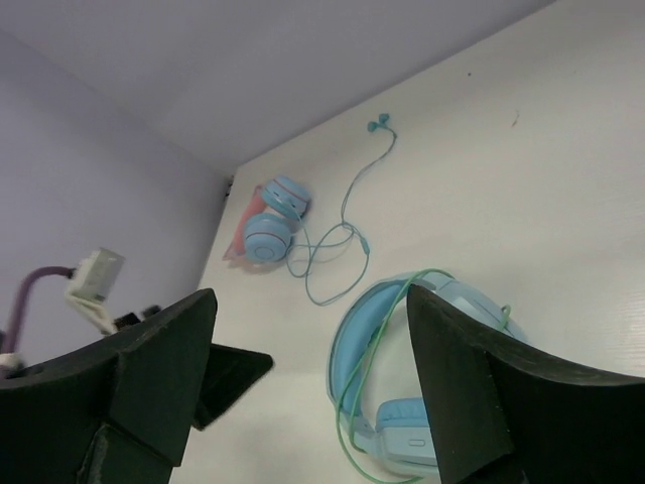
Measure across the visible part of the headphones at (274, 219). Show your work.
Real span ~ 14.9 cm
Edge pixels: (256, 262), (292, 180)
Apparent span = sqrt((292 - 256)**2 + (262 - 180)**2) = 90 px
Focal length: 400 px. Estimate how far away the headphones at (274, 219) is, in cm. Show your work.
Depth = focal length * real span / apparent span = 400 * 14.9 / 90 = 66.2 cm
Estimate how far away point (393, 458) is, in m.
0.306
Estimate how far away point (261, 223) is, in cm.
64.0
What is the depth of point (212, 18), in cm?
64.6
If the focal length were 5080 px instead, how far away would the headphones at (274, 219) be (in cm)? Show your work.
Depth = focal length * real span / apparent span = 5080 * 14.9 / 90 = 841.0 cm
